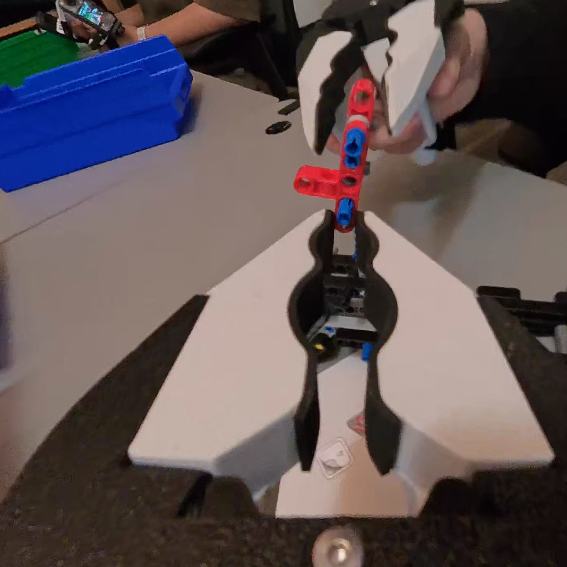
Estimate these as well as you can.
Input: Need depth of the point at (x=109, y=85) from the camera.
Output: 567 mm from the camera.
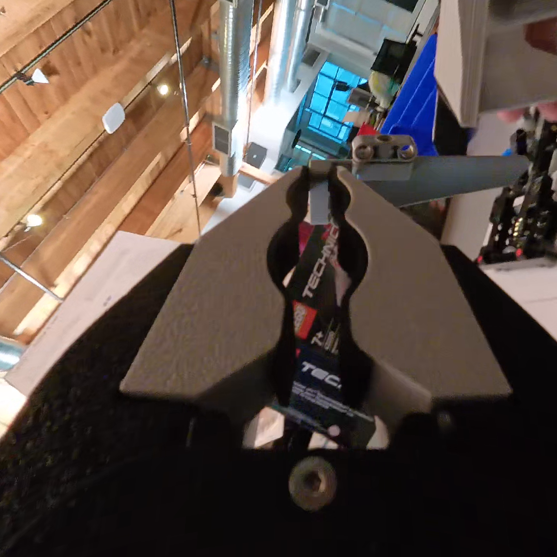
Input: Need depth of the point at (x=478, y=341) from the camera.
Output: 72 mm from the camera.
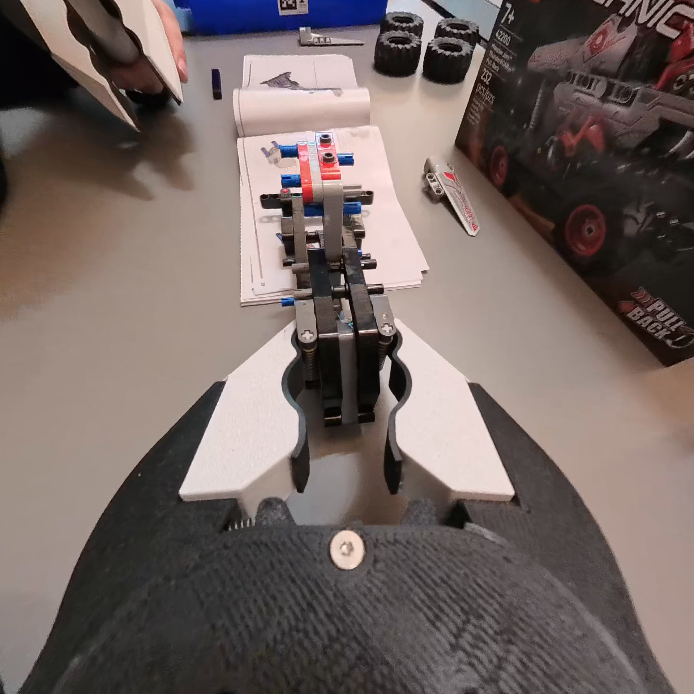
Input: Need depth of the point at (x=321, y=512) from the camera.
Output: 143 mm from the camera.
